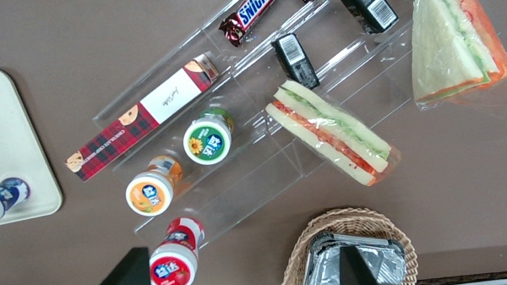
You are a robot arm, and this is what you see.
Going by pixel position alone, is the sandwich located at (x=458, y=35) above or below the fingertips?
above
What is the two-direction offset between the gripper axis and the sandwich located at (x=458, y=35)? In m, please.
right by 0.188; up by 0.130
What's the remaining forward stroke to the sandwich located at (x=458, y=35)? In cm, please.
16.8
